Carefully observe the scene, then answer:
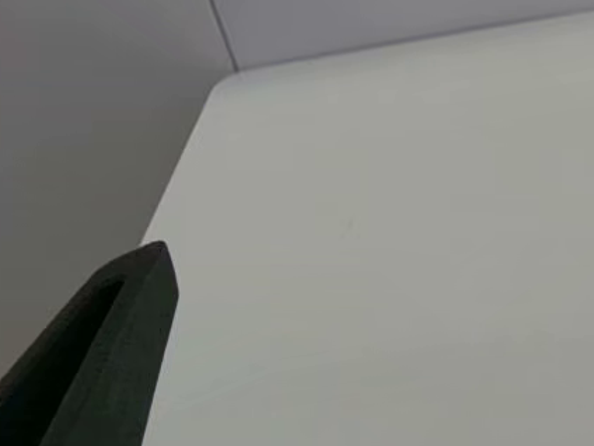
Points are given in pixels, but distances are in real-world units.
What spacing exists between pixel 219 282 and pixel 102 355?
1.458 ft

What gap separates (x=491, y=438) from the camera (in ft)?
1.26

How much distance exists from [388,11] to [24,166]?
1.207ft

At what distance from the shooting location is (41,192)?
89.8 centimetres

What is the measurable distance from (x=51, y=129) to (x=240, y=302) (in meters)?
0.39

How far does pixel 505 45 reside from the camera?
68.9 centimetres

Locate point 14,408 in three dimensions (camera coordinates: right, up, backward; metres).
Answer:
(-0.028, -0.019, -0.096)

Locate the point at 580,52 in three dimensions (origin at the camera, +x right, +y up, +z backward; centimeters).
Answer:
(20.8, 12.5, -64.9)

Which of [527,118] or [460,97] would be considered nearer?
[527,118]

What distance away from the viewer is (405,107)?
653 mm

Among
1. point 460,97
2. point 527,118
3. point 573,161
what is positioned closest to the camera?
point 573,161

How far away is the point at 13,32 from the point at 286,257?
1.226 ft

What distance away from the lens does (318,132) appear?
0.66 m

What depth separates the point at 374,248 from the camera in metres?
0.53

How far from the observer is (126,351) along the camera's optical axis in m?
0.11

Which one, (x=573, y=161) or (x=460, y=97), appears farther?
(x=460, y=97)

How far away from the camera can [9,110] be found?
0.84m

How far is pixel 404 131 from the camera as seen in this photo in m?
0.63

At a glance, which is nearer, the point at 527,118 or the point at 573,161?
the point at 573,161

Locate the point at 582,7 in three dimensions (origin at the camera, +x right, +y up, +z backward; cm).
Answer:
(22.5, 17.0, -70.1)

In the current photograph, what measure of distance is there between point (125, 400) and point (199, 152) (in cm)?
58.6

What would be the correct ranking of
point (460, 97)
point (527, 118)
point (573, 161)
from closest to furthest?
point (573, 161)
point (527, 118)
point (460, 97)

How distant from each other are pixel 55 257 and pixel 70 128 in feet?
0.52
